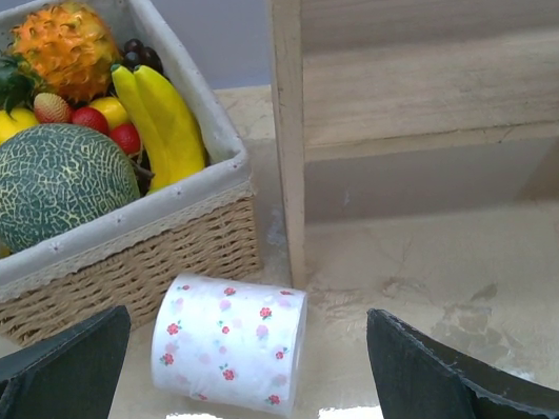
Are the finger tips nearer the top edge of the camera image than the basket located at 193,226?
No.
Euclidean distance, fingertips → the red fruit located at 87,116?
Something like 38.7 centimetres.
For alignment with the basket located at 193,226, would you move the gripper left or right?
For the basket, it's left.
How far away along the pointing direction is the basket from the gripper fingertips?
17.4 centimetres more.
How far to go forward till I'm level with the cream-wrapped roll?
Approximately 8.4 centimetres.
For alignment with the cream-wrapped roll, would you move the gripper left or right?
Left.
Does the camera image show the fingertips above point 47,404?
Yes.
